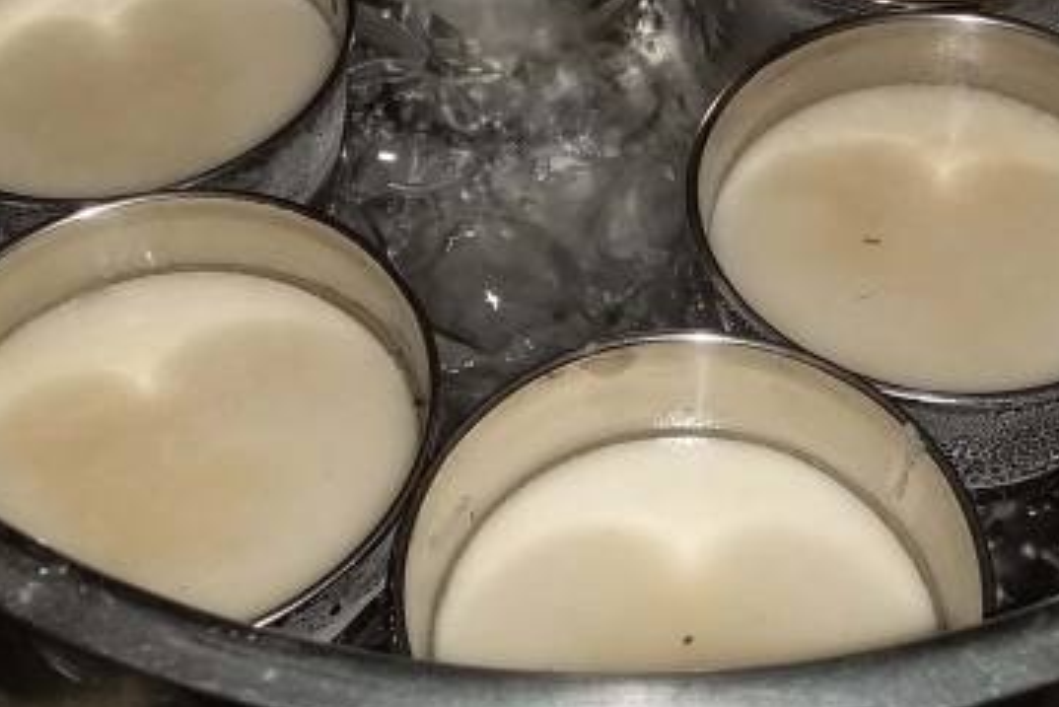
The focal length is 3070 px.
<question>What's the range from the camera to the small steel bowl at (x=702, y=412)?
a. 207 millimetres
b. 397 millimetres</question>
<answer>b.</answer>
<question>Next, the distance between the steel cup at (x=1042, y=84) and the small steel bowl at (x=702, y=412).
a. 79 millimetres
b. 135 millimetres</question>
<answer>a.</answer>
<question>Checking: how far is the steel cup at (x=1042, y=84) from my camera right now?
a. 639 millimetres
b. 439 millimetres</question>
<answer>b.</answer>
